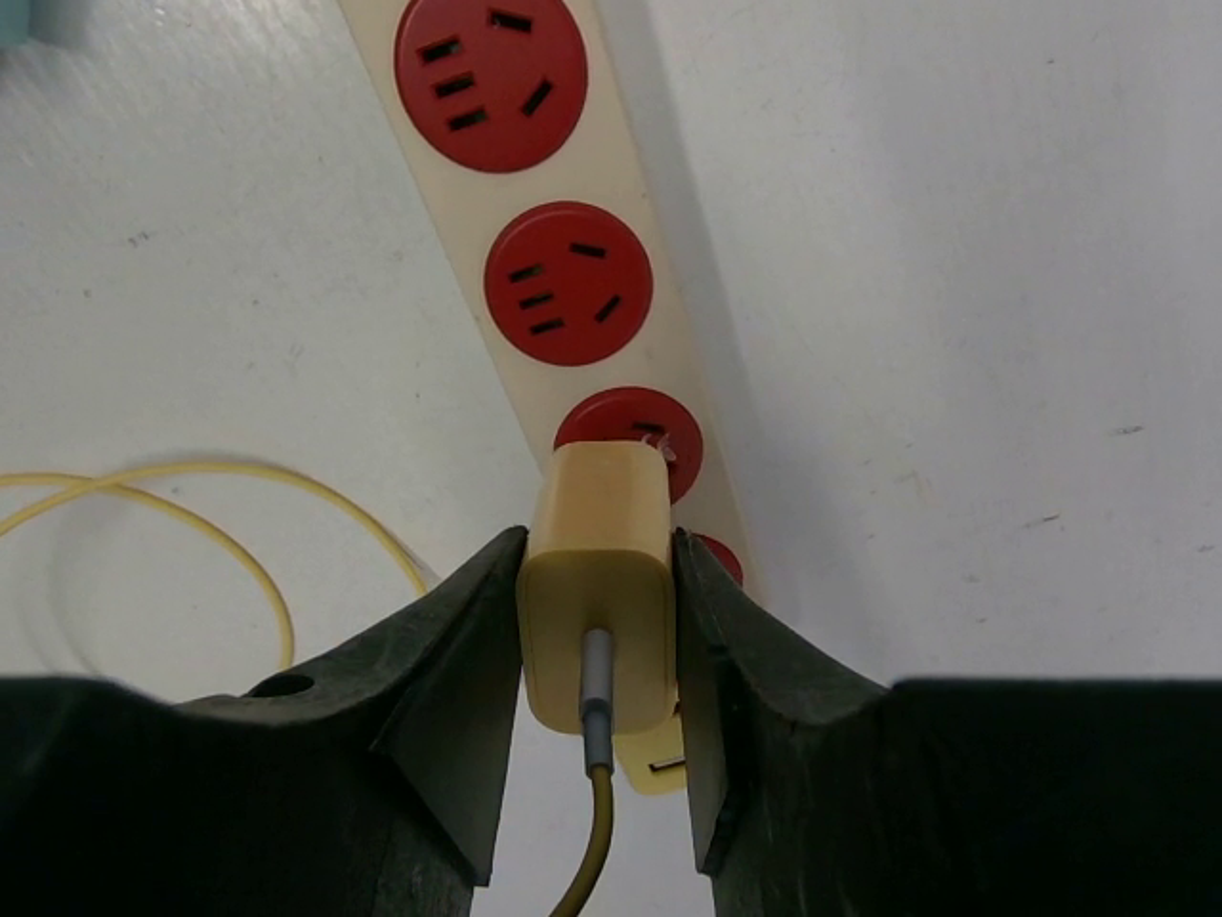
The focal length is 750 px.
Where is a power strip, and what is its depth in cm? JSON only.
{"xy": [516, 134], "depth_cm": 14.7}
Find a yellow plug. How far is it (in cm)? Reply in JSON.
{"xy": [596, 568], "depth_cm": 12.4}
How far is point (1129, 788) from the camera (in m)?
0.030
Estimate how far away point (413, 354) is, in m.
0.201
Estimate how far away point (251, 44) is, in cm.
16.4
